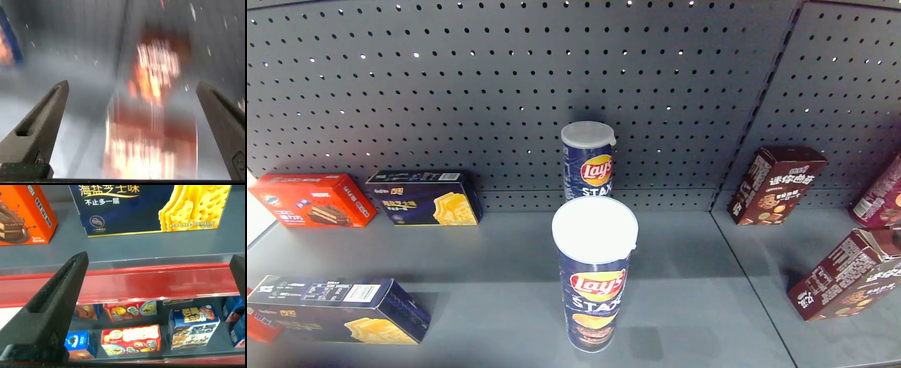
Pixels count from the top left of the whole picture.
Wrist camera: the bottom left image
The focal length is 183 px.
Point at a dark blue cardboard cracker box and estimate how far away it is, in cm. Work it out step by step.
Position in the image: (153, 198)
Edges: (74, 202), (225, 202)
Size in pixels = 225 − 74 = 151 px
Real size ≈ 19.9 cm
Depth = focal length × real size ÷ size in pixels = 183 × 19.9 ÷ 151 = 24.1 cm
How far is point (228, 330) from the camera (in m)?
0.581
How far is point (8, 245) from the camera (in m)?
0.273
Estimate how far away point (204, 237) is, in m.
0.271
